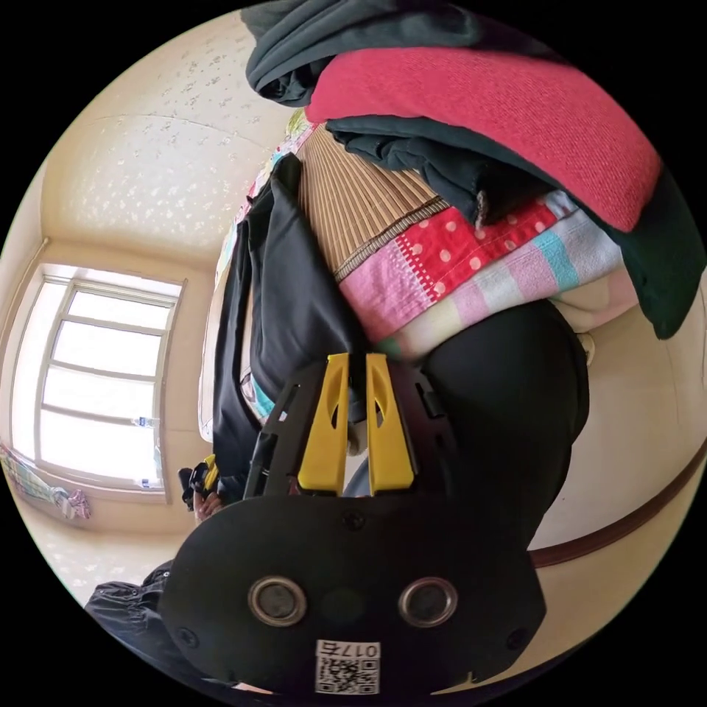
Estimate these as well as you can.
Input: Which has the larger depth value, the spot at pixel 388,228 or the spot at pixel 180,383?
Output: the spot at pixel 180,383
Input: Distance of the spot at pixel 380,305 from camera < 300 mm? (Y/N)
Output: Y
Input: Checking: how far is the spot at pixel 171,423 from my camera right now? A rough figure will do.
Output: 1110 mm
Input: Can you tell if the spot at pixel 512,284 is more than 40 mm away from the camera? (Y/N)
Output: Y
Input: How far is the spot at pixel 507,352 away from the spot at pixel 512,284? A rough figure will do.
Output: 41 mm
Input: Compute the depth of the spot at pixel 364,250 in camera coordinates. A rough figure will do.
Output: 155 mm
